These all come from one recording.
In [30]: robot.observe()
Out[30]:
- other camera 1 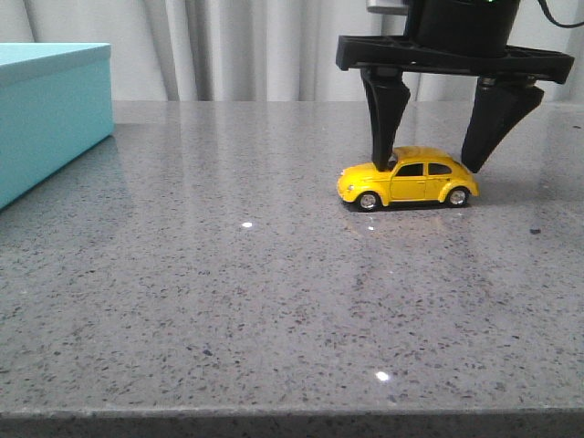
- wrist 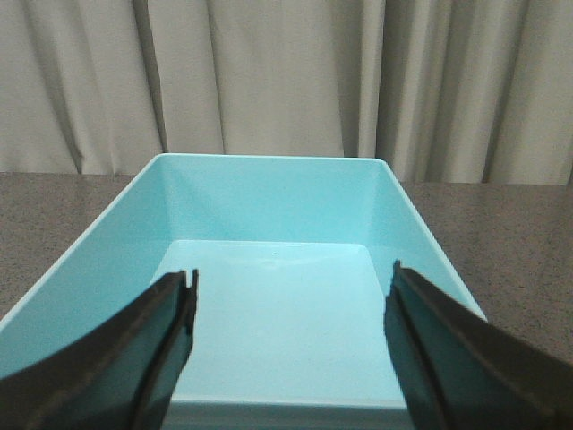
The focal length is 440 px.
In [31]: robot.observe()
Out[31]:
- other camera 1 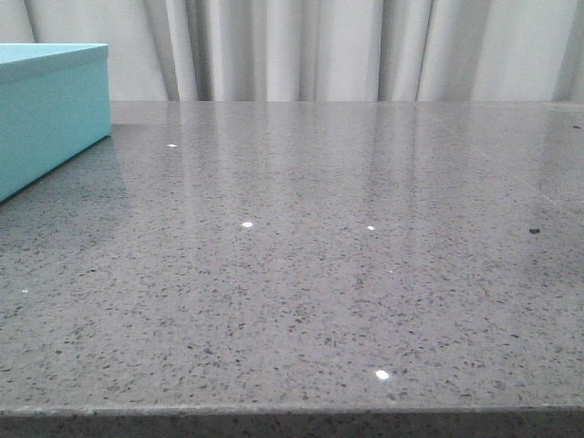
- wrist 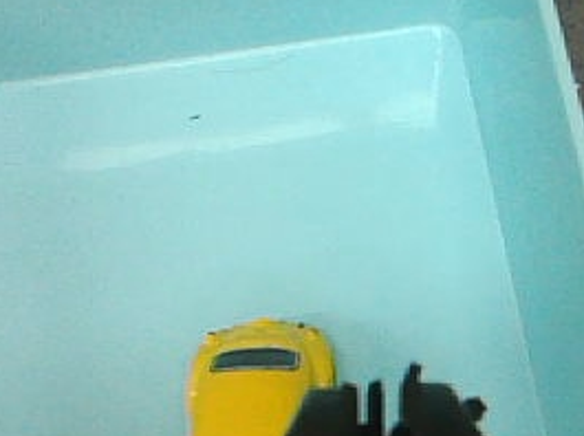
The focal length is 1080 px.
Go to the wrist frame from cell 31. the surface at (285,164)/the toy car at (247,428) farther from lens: surface at (285,164)
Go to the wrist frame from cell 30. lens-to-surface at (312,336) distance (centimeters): 36
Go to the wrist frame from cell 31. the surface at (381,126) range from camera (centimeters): 39
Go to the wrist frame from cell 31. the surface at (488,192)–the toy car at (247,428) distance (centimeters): 13
